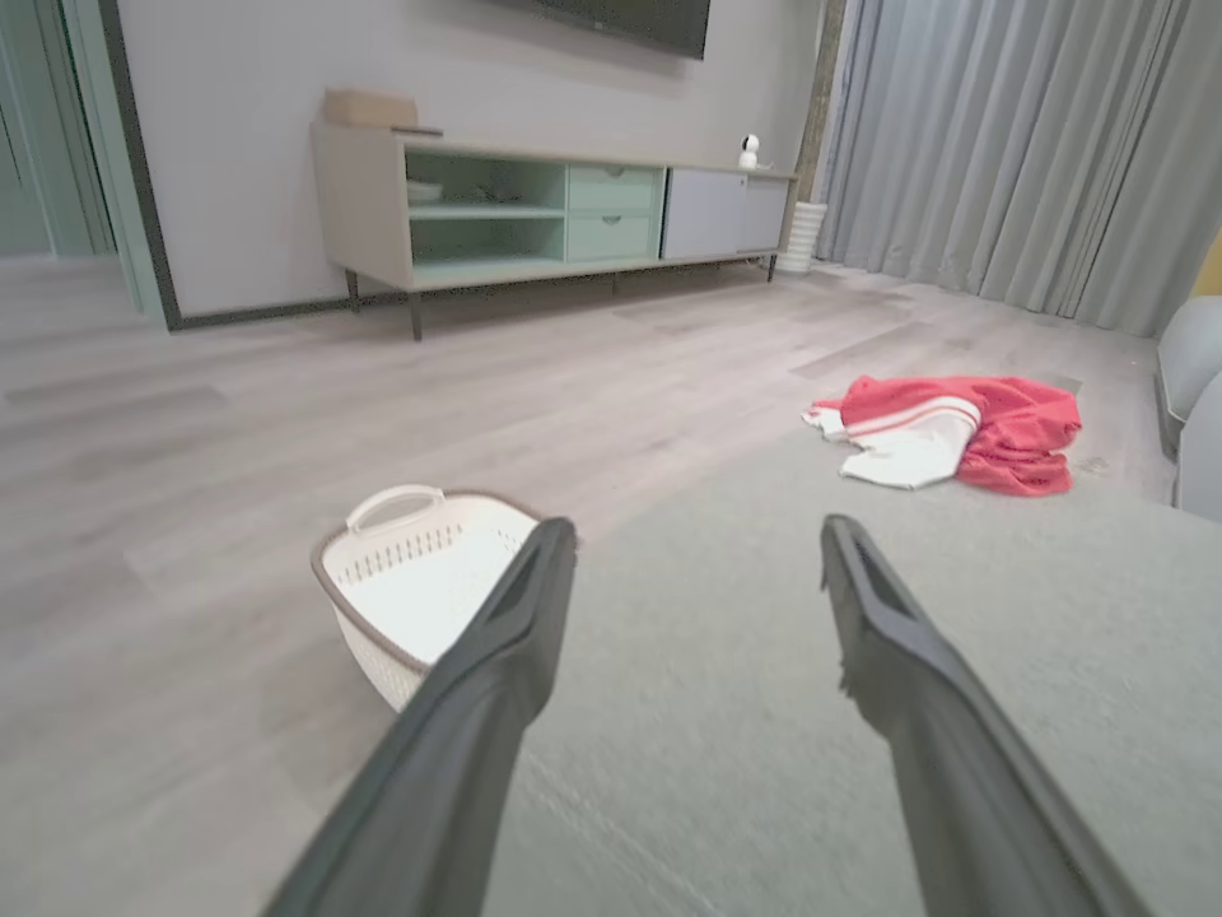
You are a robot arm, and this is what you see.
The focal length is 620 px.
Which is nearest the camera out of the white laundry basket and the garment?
The garment.
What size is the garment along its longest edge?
Roughly 19.1 cm.
